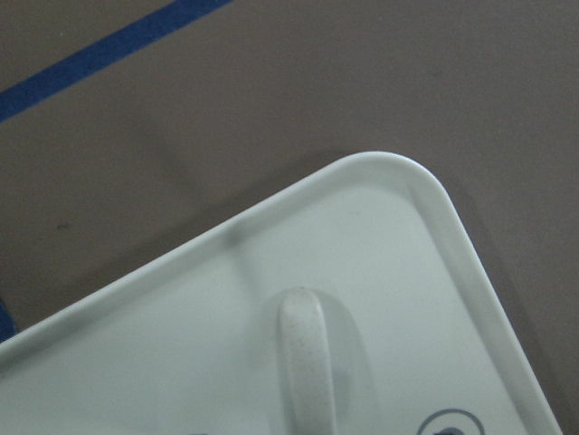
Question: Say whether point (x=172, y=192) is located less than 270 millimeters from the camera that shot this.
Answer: Yes.

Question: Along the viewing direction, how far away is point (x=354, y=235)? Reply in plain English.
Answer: About 176 millimeters from the camera.

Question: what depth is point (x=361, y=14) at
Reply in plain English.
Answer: Approximately 171 millimeters.

